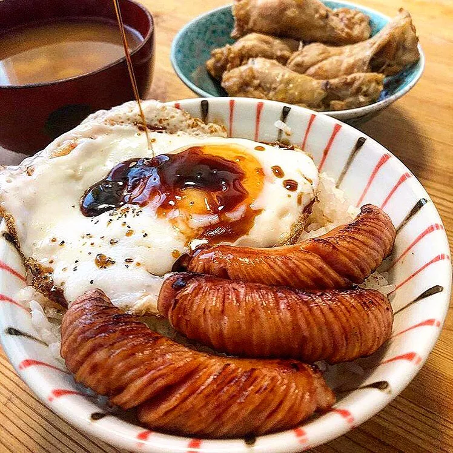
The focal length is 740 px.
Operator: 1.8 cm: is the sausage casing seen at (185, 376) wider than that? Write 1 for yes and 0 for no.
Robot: 1
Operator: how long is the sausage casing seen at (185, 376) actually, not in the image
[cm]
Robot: 10
